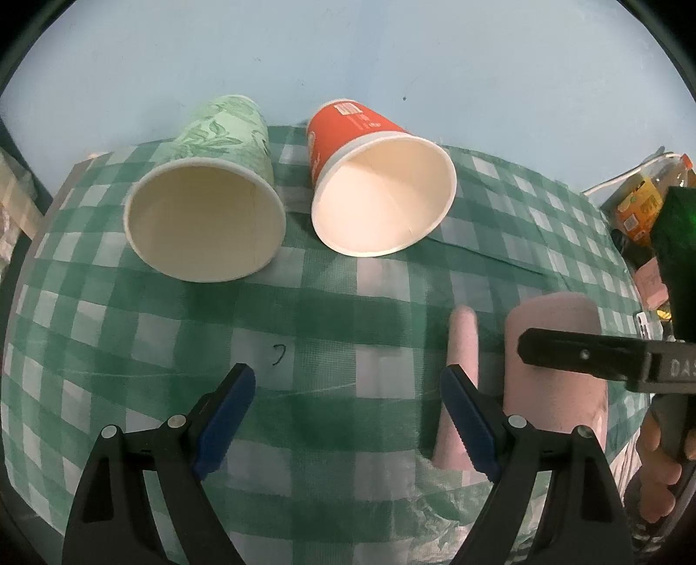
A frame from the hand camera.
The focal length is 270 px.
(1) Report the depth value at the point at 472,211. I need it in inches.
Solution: 9
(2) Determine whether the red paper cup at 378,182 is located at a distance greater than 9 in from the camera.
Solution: Nope.
